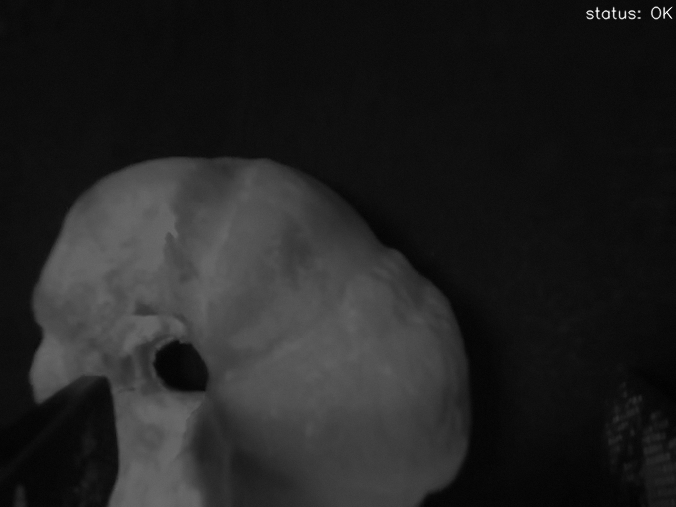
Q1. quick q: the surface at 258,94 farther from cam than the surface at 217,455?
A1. yes

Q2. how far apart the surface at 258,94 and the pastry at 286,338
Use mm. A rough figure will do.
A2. 70

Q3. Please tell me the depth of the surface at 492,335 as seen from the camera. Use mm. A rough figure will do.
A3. 177

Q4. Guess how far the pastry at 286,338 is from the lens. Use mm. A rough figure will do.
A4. 128

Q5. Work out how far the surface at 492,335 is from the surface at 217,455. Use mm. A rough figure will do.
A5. 83

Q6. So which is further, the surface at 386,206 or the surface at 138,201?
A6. surface at 386,206

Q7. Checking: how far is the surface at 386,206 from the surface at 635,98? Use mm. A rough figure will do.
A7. 71

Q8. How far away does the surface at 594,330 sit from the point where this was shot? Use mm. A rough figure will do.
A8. 179

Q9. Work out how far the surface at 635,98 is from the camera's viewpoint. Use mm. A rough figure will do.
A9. 171

